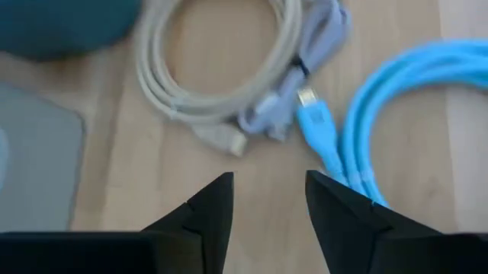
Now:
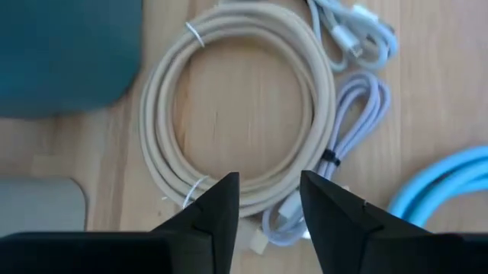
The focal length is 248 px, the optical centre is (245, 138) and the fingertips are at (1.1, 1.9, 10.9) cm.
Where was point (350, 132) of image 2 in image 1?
[315, 44]
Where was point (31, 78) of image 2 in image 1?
out of view
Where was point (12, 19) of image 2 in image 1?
out of view
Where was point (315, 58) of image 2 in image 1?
out of view
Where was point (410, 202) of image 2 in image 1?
[361, 100]
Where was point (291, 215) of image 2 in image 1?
[264, 112]
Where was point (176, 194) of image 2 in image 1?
[166, 106]
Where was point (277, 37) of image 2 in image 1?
out of view
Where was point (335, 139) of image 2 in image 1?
[304, 52]
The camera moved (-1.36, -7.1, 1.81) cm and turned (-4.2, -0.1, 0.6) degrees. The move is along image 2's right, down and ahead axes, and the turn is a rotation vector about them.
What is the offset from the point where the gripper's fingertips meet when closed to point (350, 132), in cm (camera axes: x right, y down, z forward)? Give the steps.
In image 1: (315, 44)
Lens distortion: small
Without the rotation = (315, 44) rotated by (4.2, 0.1, -0.6) degrees = (317, 22)
Disparity in y = 22 - 132 = -110 px
Pixels from centre = 22 - 138 = -116 px
Depth = (focal length · move down - pixels from centre · move ahead) / disparity = (248 · (-7.1) - (-116) · 1.81) / (-110) = (-1760.8 - (-209.96)) / (-110) = -1550.84 / (-110) = 14.1 cm
Right of the camera = (x - centre x) · depth / focal length = (350 - 245) · 14.1 / 248 = 6.0 cm
Down from the camera = (y - centre y) · depth / focal length = (132 - 138) · 14.1 / 248 = -0.3 cm
From the fingertips = (right, down, depth) - fingertips = (6.0, -0.3, 14.1) - (1.1, 1.9, 10.9) = (4.9, -2.2, 3.2) cm
If I closed now, would that point be between the fingertips? no
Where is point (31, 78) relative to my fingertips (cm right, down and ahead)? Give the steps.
In image 1: out of view, so can't triangulate
Estimated depth ≈ 12.2 cm
Right of the camera ≈ -10.7 cm
Down from the camera ≈ -3.0 cm
From the fingertips = (right, down, depth) - fingertips = (-10.7, -3.0, 12.2) - (1.1, 1.9, 10.9) = (-11.8, -4.9, 1.3) cm
If I closed now, would that point be between the fingertips? no
